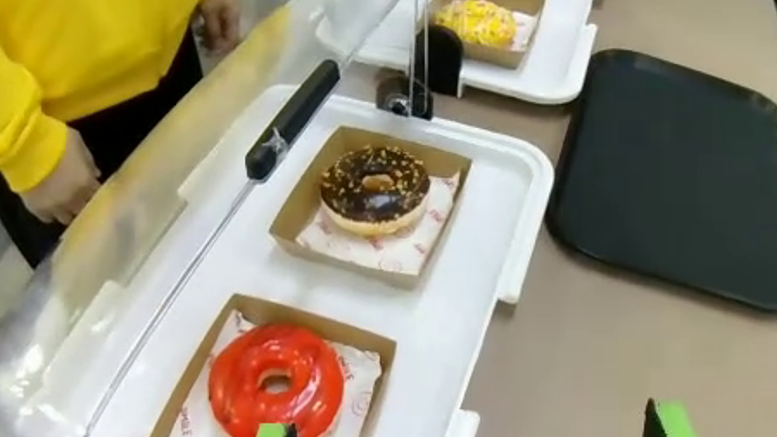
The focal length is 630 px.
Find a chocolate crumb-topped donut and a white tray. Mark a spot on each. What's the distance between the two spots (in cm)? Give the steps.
Chocolate crumb-topped donut: pixel (377, 185), depth ≈ 53.3 cm
White tray: pixel (549, 78), depth ≈ 68.3 cm
Gap in the image plane ≈ 22.7 cm
Depth gap = 68.3 − 53.3 = 15.0 cm
Straight-line distance = √(gap in the image plane² + depth gap²) = √(22.7² + 15.0²) = 27.2 cm
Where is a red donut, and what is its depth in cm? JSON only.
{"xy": [292, 354], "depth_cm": 41.1}
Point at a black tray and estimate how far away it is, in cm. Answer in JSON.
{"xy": [675, 190], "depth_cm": 58.8}
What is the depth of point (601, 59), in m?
0.72
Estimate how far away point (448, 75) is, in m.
0.65
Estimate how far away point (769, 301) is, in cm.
50.4
